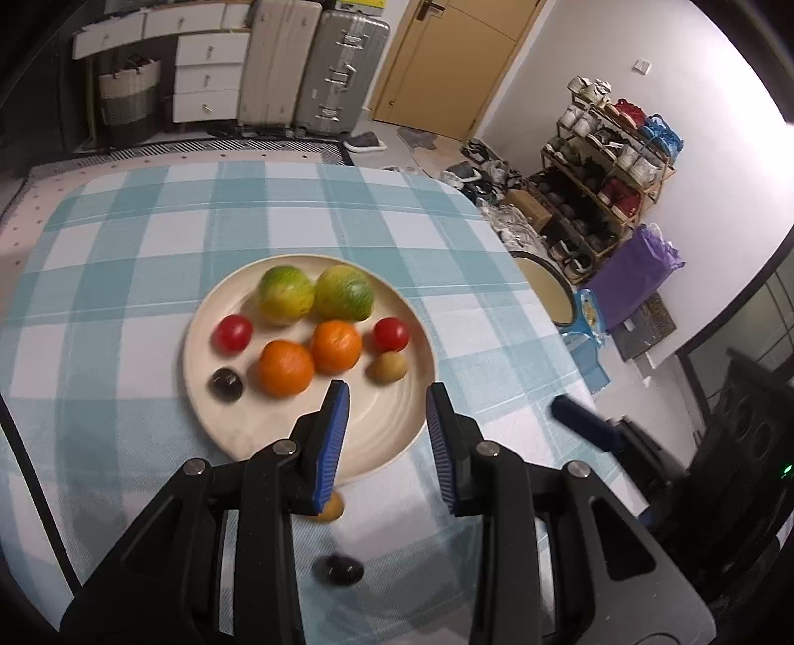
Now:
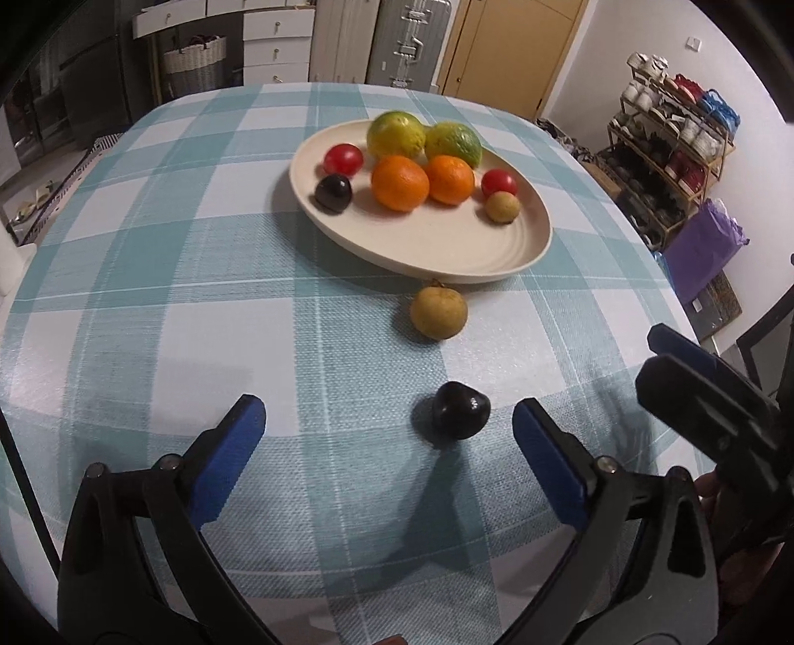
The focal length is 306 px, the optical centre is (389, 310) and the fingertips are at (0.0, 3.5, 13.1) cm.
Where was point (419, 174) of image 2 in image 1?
[302, 360]
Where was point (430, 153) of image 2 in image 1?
[319, 312]
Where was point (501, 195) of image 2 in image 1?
[389, 357]
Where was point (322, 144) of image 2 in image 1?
[216, 305]
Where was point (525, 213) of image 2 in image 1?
[415, 363]
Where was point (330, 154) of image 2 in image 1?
[221, 328]
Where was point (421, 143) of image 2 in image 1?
[309, 306]
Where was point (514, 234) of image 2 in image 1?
[401, 391]
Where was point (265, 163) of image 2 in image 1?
[164, 320]
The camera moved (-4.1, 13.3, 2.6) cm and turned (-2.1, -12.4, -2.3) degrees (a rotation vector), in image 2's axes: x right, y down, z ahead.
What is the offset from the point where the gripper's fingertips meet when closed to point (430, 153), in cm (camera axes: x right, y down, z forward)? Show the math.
Same point in image 1: (319, 312)
Lens distortion: too large to triangulate
Depth by eye: about 25.7 cm
Right of the camera: about 3.9 cm
Down from the camera: about -14.7 cm
Offset = (right, down, depth) - fingertips = (3.9, -14.7, 25.7) - (0.0, 3.5, 13.1) = (3.9, -18.2, 12.6) cm
Between the fingers? no
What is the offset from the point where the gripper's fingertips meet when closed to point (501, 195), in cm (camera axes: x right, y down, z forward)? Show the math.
Same point in image 1: (389, 357)
Lens distortion: too large to triangulate
Depth by eye: about 23.5 cm
Right of the camera: about 9.6 cm
Down from the camera: about -9.9 cm
Offset = (right, down, depth) - fingertips = (9.6, -9.9, 23.5) - (0.0, 3.5, 13.1) = (9.6, -13.4, 10.4) cm
Between the fingers? no
